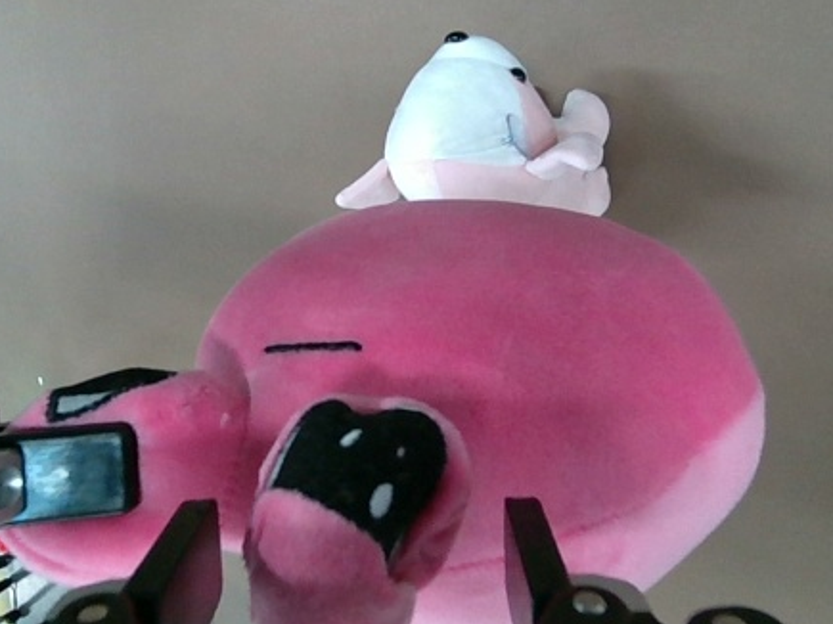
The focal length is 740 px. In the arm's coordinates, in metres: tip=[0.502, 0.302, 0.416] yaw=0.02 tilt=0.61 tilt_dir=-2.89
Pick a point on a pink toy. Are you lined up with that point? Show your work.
Pink toy: at (427, 362)
Spot straight below the gripper: (360, 529)
Gap right in the image: about -0.008 m (measured in the arm's xy plane; from this camera angle, the point appears right of the landing spot)
Gap up in the image: about 0.024 m
Image right, in the arm's axes = (cos(yaw), sin(yaw)) = (cos(0.02), sin(0.02)) = (1.000, 0.020)
Image up, in the arm's axes = (-sin(yaw), cos(yaw)) = (-0.020, 1.000)
Move = gap right * image right + gap up * image up = -0.008 * (1.000, 0.020) + 0.024 * (-0.020, 1.000) = (-0.008, 0.024) m
Goal = tip + move = (0.502, 0.302) + (-0.008, 0.024) = (0.494, 0.326) m
Distance to move = sqrt((-0.008)^2 + 0.024^2) = 0.025 m
Lined up (within 0.02 m)? 0.025 >= 0.02, so no
